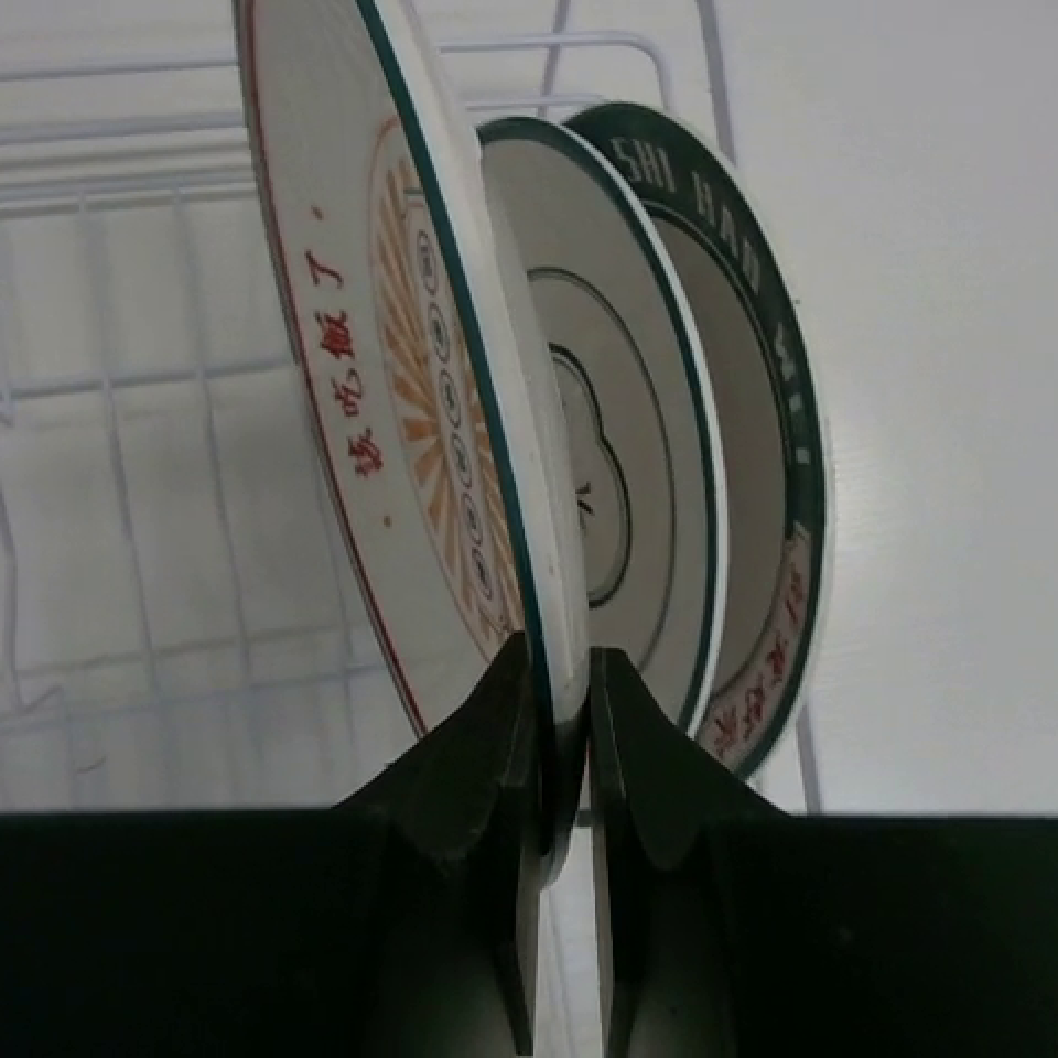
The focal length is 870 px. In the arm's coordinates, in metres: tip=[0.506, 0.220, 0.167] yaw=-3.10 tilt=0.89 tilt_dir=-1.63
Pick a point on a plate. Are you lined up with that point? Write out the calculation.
Plate: pixel (611, 303)
Going straight down, the gripper lands at: (559, 665)
Error right in the image ≈ 0.014 m
Error up in the image ≈ 0.071 m
Image right, in the arm's axes = (cos(yaw), sin(yaw)) = (cos(-3.10), sin(-3.10)) = (-0.999, -0.042)
Image up, in the arm's axes = (-sin(yaw), cos(yaw)) = (0.042, -0.999)
Move = error right × image right + error up × image up = 0.014 × (-0.999, -0.042) + 0.071 × (0.042, -0.999) = (-0.011, -0.072) m
Goal = tip + move = (0.506, 0.220) + (-0.011, -0.072) = (0.495, 0.148) m
Distance to move = √((-0.011)² + (-0.072)²) = 0.073 m
Lined up (within 0.02 m)? 0.073 ≥ 0.02, so no
